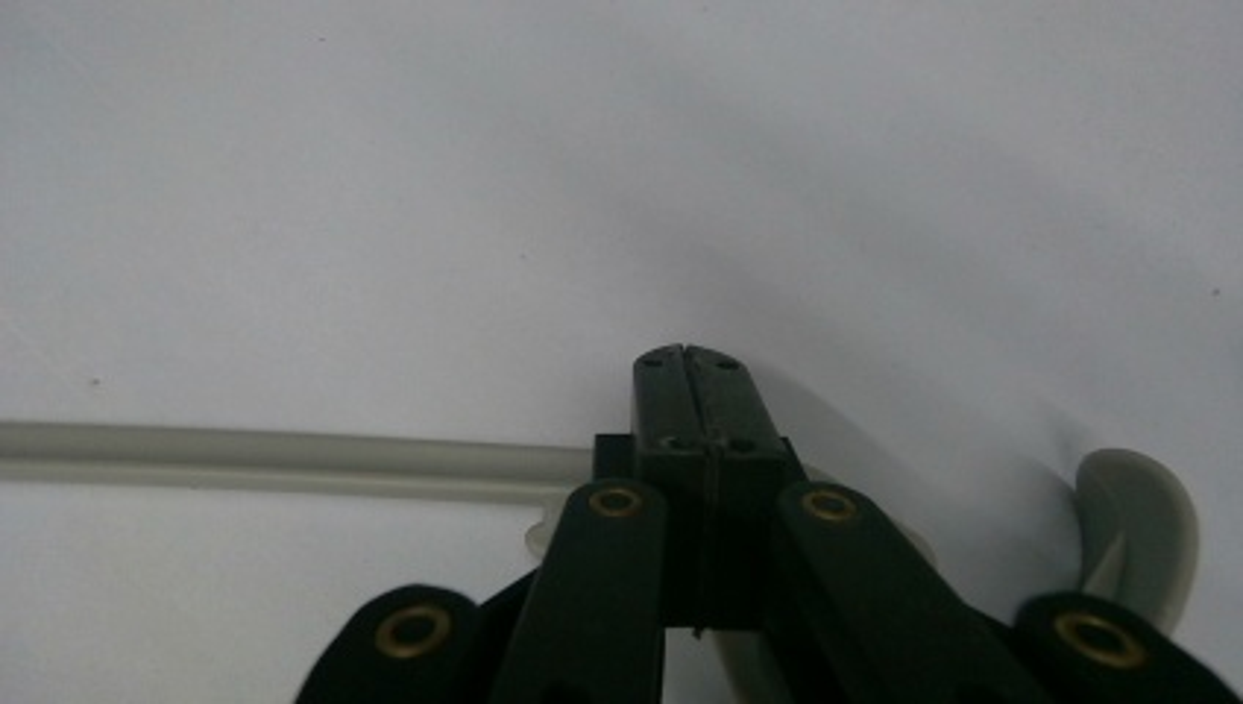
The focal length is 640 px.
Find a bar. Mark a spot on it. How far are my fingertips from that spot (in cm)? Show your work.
Where the fingertips would meet: at (670, 388), depth ≈ 11.2 cm
Bar: at (291, 450), depth ≈ 12.2 cm
Ahead = object depth - fingertip depth = 12.2 - 11.2 = 1.0 cm
Right of the fingertips ≈ -7.2 cm
Down from the fingertips ≈ 1.2 cm
Straight-line distance = √(ahead² + right² + down²) = √(1.0² + (-7.2)² + 1.2²) = 7.4 cm
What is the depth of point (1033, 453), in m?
0.118
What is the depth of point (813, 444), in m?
0.120
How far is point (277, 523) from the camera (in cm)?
11.9
